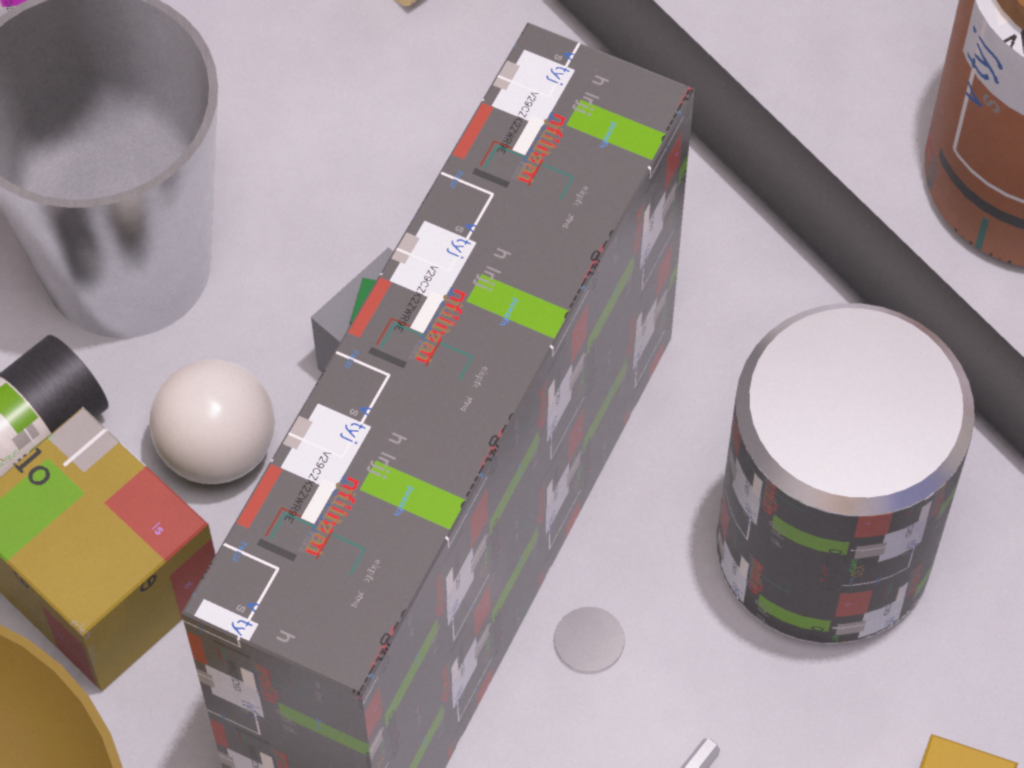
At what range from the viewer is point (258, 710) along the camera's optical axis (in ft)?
2.783

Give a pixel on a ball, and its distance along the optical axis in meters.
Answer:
(212, 421), 0.969 meters

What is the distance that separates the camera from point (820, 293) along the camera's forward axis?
40.84 inches

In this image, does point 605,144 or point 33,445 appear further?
point 33,445

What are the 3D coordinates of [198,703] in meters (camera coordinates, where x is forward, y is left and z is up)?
(0.965, 0.105, -0.107)

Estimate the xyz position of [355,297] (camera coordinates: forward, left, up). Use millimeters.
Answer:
(994, 54, 30)

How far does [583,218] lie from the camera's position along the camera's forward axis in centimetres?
86.4

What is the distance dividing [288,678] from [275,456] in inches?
2.54

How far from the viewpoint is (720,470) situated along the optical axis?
1005 millimetres

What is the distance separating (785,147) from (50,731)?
0.332 m

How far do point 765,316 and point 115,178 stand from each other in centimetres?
24.0

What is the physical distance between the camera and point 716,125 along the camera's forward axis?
1.045 m

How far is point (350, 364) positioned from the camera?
842 mm

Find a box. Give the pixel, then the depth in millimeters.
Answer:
(453, 426), 832 millimeters

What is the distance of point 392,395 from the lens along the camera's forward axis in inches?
32.95

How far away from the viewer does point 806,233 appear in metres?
1.030

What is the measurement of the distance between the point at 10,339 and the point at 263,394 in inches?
4.20

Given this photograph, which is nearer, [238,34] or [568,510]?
[568,510]

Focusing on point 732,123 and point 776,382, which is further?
point 732,123
